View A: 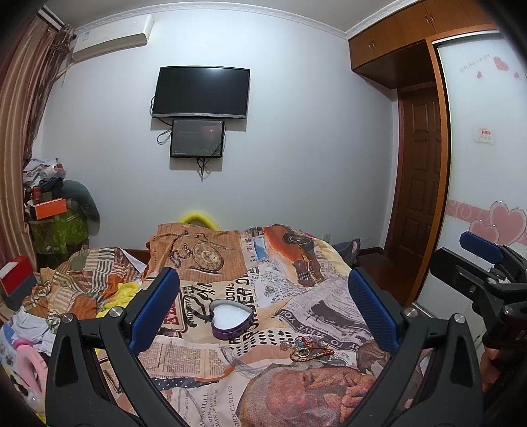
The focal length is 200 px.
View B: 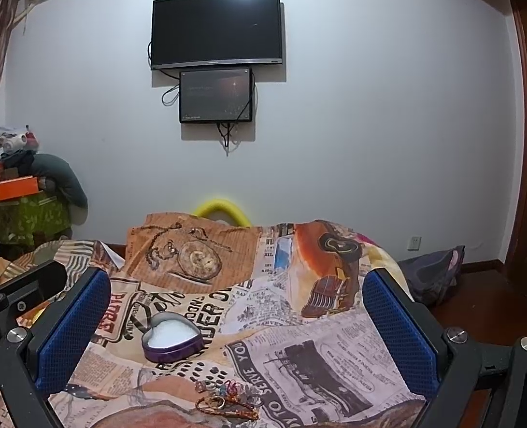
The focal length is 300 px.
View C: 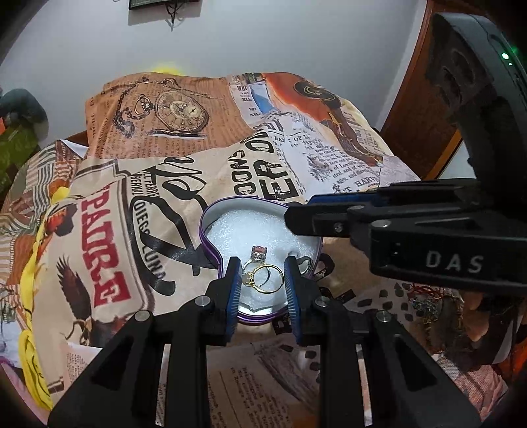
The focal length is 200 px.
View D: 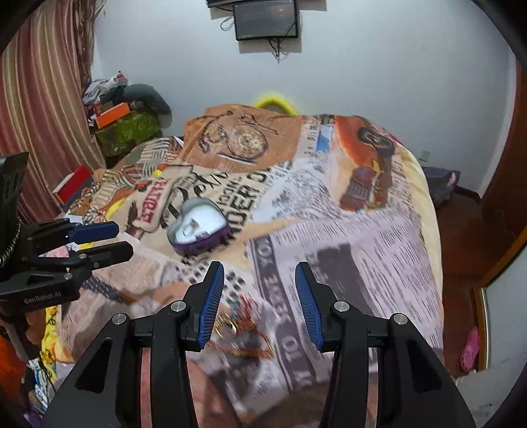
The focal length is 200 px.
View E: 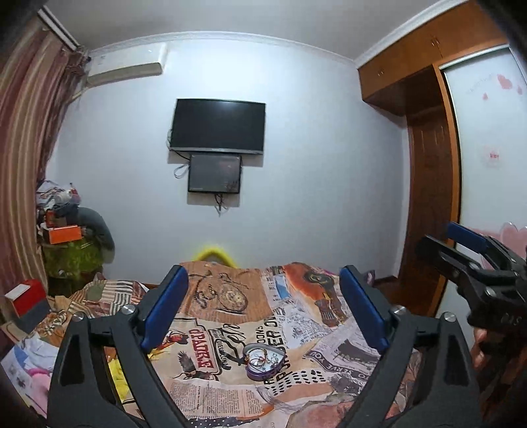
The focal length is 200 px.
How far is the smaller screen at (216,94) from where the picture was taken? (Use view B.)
1.45 m
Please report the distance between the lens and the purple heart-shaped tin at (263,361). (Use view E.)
0.37 m
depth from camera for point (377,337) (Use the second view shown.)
0.48 m
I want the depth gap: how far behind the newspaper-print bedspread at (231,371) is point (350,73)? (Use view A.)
1.35 m
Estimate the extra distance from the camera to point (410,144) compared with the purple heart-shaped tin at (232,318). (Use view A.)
1.28 m
